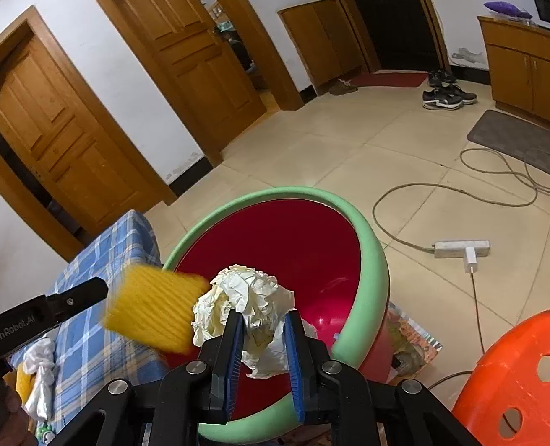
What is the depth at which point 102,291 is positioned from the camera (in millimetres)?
160

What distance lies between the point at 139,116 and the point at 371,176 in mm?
1482

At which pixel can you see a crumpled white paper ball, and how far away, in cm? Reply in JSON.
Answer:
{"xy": [244, 304], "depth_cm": 11.3}

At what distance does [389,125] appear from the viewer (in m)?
1.33

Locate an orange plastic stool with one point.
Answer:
[531,387]

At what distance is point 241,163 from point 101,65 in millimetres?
1247

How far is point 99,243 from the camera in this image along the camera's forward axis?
1.284 ft

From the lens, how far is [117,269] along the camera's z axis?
288 mm

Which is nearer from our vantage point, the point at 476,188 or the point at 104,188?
the point at 476,188

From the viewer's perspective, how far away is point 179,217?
63.54 inches

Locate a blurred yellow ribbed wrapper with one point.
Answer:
(154, 307)

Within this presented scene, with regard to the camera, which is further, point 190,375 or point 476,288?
point 476,288

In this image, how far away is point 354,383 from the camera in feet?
0.21

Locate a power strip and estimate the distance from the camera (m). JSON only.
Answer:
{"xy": [462, 249], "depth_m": 0.607}

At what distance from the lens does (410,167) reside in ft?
3.31

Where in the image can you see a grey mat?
[523, 136]

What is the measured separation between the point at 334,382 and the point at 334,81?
2.62 m

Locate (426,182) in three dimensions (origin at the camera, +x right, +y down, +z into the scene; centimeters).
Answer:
(60.6, -17.7, 90.6)

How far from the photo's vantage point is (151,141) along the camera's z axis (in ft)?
5.24

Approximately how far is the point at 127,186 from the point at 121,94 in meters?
0.77

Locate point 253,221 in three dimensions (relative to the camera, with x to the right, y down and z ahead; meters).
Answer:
(-0.025, -0.002, 0.301)

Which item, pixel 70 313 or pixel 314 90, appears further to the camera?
pixel 314 90
